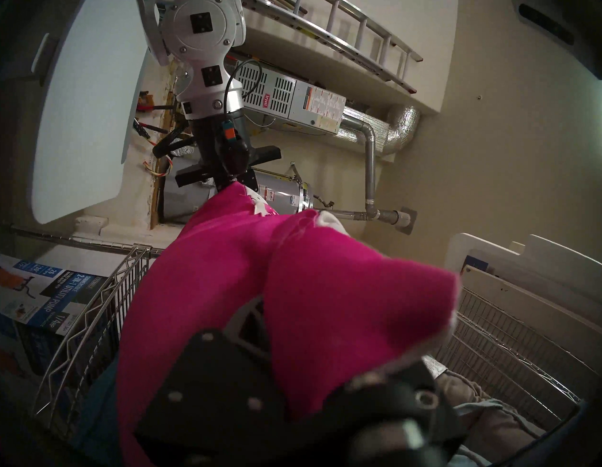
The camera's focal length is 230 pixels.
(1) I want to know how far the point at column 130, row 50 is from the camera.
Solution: Looking through the camera, the point at column 130, row 50 is about 1.7 feet away.
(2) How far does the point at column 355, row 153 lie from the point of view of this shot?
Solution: From where the picture was taken, the point at column 355, row 153 is about 9.5 feet away.
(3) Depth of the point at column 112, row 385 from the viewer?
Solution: The range from the camera to the point at column 112, row 385 is 0.8 feet.
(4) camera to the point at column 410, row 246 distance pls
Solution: The point at column 410, row 246 is at a depth of 8.2 feet.
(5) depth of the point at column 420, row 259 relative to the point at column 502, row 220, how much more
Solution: Behind the point at column 502, row 220, at a greater camera distance, sits the point at column 420, row 259, by 2.3 feet.
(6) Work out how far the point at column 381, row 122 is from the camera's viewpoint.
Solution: Relative to the camera, the point at column 381, row 122 sits at a depth of 7.8 feet.
